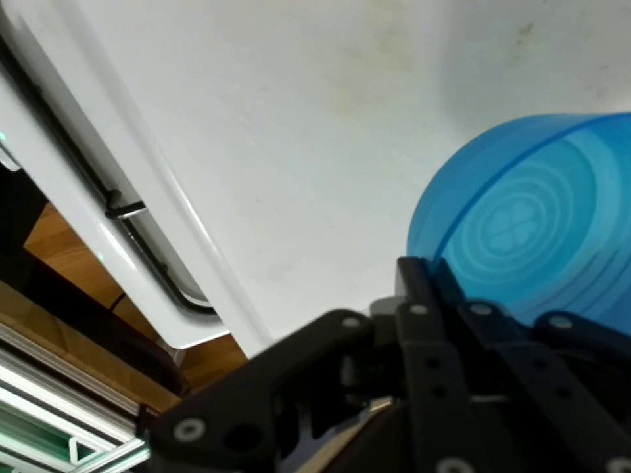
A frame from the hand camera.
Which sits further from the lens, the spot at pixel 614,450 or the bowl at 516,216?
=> bowl at 516,216
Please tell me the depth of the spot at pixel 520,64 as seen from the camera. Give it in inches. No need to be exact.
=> 9
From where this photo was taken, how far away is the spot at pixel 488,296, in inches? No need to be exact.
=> 8
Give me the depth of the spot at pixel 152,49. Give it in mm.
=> 197
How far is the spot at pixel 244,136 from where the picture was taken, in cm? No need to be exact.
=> 22
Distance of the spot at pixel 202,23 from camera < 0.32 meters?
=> yes
